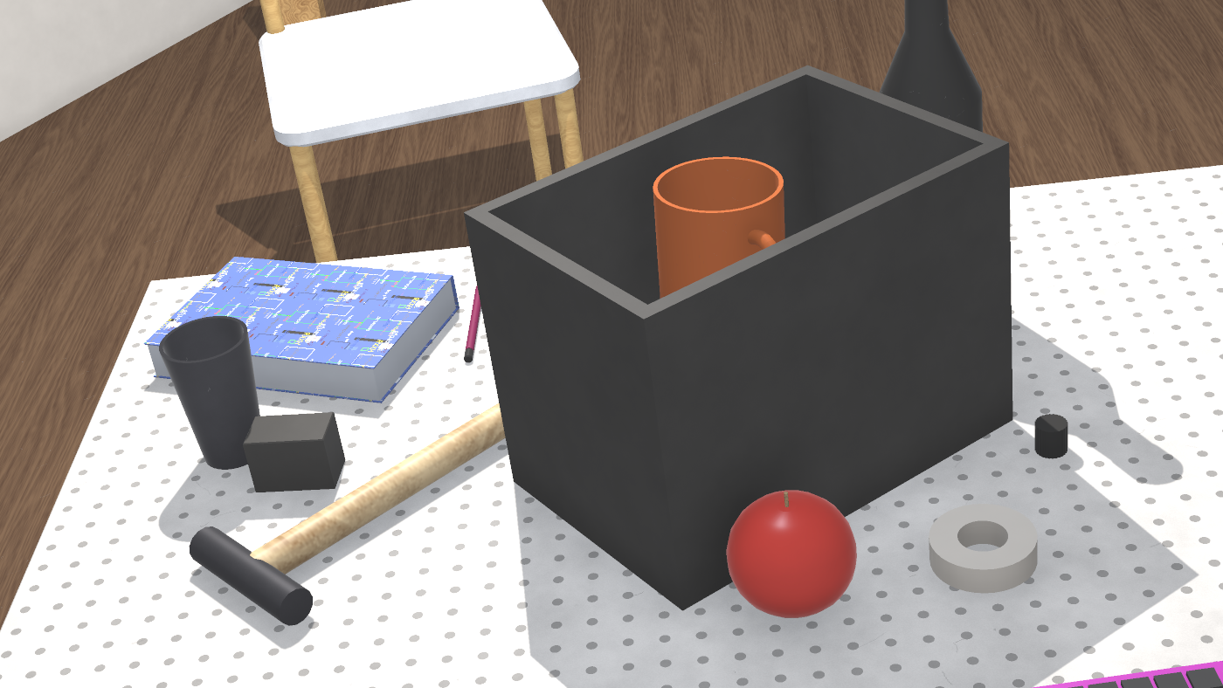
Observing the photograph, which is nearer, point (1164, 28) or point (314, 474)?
point (314, 474)

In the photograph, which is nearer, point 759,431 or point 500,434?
point 759,431

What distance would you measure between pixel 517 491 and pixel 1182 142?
219.5 centimetres

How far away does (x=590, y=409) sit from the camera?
1194 millimetres

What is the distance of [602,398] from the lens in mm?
1173

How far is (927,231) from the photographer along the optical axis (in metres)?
1.205

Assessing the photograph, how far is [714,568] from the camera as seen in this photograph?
3.947ft

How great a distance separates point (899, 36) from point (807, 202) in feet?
8.009

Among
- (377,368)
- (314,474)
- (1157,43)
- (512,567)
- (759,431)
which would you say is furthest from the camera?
(1157,43)

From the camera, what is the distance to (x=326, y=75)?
273.0cm

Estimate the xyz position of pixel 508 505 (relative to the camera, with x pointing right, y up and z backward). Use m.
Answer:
(-0.073, -0.115, -1.321)

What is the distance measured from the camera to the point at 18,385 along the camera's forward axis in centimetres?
299.4

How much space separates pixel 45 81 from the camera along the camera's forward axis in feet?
12.887

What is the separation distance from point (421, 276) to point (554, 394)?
0.362 m

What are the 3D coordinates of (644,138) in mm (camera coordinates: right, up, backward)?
(23, 143, -1294)

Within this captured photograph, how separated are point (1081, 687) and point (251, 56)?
130.24 inches

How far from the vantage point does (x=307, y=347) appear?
148.1cm
